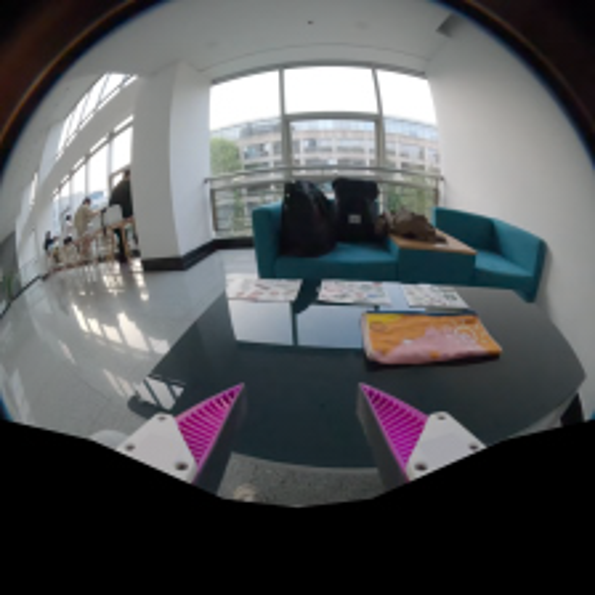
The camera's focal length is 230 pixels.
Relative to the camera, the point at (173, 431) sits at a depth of 8.1 cm.
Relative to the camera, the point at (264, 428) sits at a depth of 30.5 cm.
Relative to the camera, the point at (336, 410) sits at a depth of 33.1 cm.
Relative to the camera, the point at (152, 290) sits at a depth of 205.3 cm.
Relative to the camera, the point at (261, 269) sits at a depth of 115.3 cm.
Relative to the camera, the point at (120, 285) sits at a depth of 226.8 cm.
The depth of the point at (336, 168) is 263.8 cm.
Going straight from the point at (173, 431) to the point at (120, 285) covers 307.8 cm.
